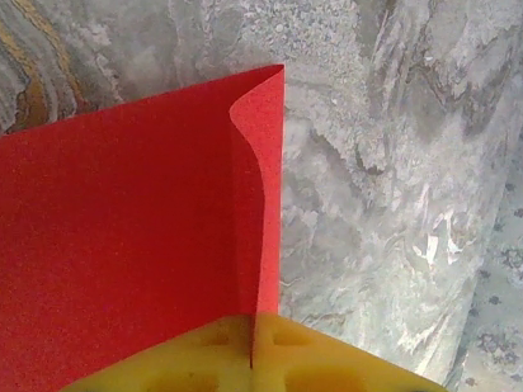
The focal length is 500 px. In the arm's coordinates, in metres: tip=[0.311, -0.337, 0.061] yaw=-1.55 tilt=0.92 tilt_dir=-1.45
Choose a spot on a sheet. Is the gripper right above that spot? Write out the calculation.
Sheet: at (108, 231)
Spot straight below the gripper: (117, 270)
Gap right in the picture ~ -0.002 m
Gap up in the picture ~ 0.011 m
Picture right, in the arm's axes = (cos(yaw), sin(yaw)) = (cos(-1.55), sin(-1.55)) = (0.021, -1.000)
Picture up, in the arm's axes = (-sin(yaw), cos(yaw)) = (1.000, 0.021)
Move = gap right * picture right + gap up * picture up = -0.002 * (0.021, -1.000) + 0.011 * (1.000, 0.021) = (0.011, 0.002) m
New position = tip + move = (0.311, -0.337) + (0.011, 0.002) = (0.322, -0.335) m
Length of the move = sqrt(0.011**2 + 0.002**2) = 0.011 m
Lined up (within 0.02 m)? 0.011 < 0.02, so yes
